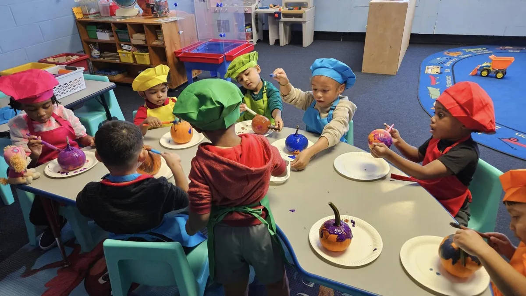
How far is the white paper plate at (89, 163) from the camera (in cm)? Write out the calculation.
Edges: (44, 173), (96, 158)
Physical size ~ 26.7 cm
Apparent size = sqrt((96 - 44)**2 + (173 - 158)**2) = 54 px
Focal length ~ 330 px
Depth = focal length * physical size / apparent size = 330 * 26.7 / 54 = 163.2 cm
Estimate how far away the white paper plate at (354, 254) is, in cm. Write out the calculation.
Edges: (308, 240), (382, 240)
Physical size ~ 24.8 cm
Apparent size = 382 - 308 = 74 px
Depth = focal length * physical size / apparent size = 330 * 24.8 / 74 = 110.6 cm
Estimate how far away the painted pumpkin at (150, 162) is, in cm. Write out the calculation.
Edges: (150, 146), (142, 174)
Physical size ~ 13.4 cm
Apparent size = sqrt((150 - 142)**2 + (174 - 146)**2) = 29 px
Depth = focal length * physical size / apparent size = 330 * 13.4 / 29 = 152.5 cm
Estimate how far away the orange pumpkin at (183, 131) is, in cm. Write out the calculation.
Edges: (181, 121), (181, 144)
Physical size ~ 12.5 cm
Apparent size = 144 - 121 = 23 px
Depth = focal length * physical size / apparent size = 330 * 12.5 / 23 = 179.3 cm
